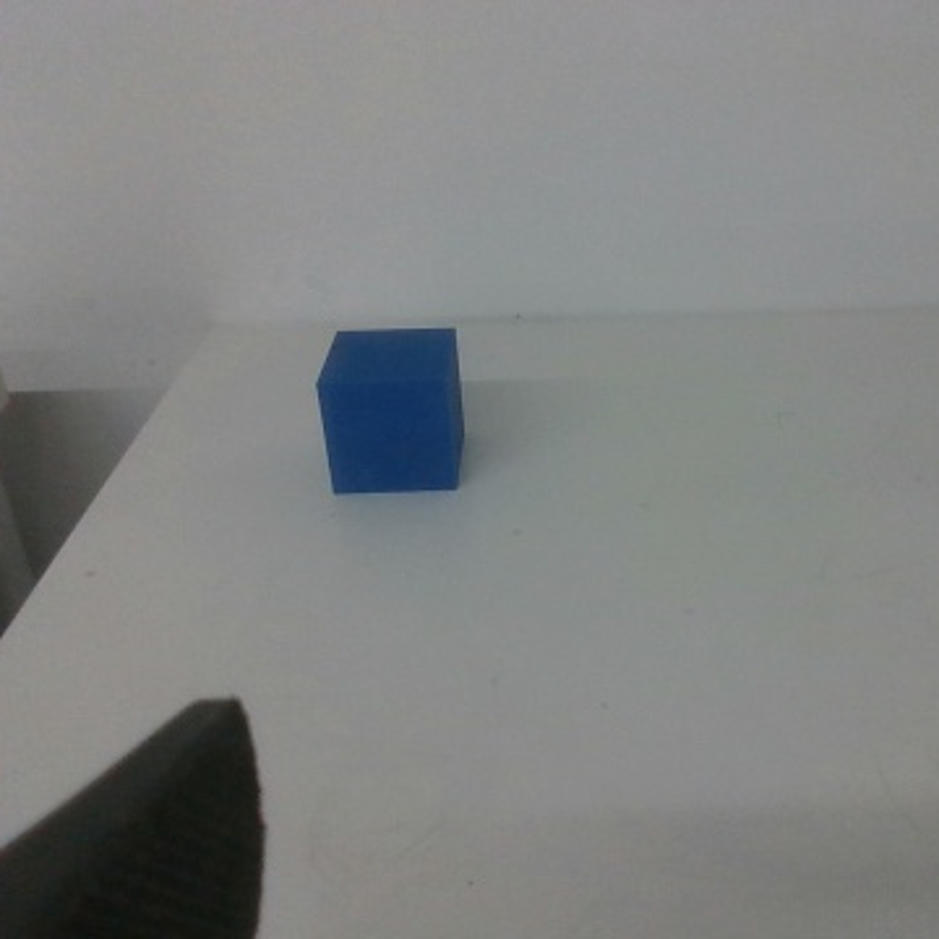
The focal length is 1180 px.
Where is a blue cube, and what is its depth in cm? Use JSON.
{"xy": [389, 382], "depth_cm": 46.6}
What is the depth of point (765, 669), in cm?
38.8
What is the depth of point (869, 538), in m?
0.45
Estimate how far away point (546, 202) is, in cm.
62.5
